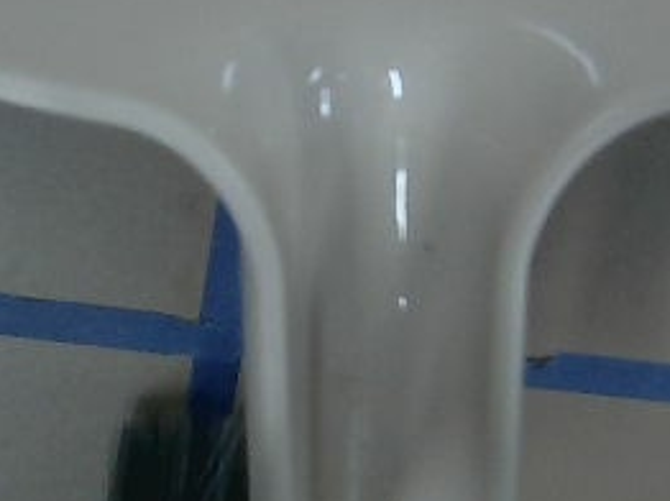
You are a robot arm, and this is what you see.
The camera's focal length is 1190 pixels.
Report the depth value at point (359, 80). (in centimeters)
15 cm

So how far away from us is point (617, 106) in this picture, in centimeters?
14 cm

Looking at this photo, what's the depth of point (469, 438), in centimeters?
15 cm

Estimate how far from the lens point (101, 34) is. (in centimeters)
14 cm

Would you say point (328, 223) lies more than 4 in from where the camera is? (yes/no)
Yes

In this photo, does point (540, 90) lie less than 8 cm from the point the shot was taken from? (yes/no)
No

